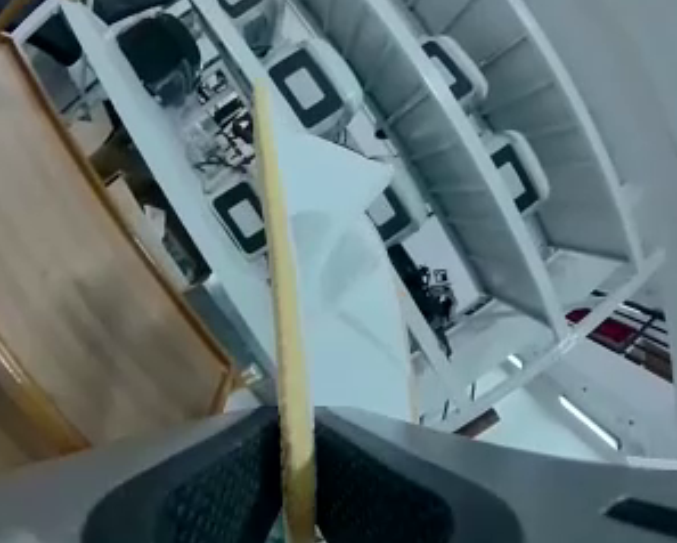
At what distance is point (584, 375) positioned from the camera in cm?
428.6

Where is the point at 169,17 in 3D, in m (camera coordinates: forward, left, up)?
(1.010, 0.617, 0.971)

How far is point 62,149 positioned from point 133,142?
72.6cm

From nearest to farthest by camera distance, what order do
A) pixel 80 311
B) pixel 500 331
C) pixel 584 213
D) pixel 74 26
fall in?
pixel 80 311, pixel 74 26, pixel 584 213, pixel 500 331

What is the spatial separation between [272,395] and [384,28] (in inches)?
64.70

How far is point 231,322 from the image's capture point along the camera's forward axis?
5.413ft

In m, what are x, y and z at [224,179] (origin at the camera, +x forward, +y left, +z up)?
(1.059, 0.369, 0.303)

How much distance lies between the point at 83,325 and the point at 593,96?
7.914 ft

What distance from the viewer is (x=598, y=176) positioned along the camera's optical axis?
1.081 m

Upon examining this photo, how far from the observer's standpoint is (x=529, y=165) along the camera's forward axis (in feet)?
3.601

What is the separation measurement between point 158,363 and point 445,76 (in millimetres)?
1164

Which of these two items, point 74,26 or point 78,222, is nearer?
point 78,222

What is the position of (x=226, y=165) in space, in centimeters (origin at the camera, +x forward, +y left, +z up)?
(105.2, 36.1, 34.7)

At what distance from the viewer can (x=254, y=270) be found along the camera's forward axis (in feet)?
3.980

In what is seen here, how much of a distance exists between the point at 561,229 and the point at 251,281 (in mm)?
1398

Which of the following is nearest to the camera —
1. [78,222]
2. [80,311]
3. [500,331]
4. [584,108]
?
[80,311]

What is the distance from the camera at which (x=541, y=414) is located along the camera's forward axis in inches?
187.15

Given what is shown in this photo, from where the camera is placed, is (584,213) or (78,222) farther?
(584,213)

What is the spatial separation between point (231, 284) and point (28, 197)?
0.695 m

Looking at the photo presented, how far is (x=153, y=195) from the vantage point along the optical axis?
1052mm

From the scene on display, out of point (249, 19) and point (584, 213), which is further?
point (584, 213)

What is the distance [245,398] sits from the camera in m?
1.552

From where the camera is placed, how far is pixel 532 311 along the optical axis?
1.276 m
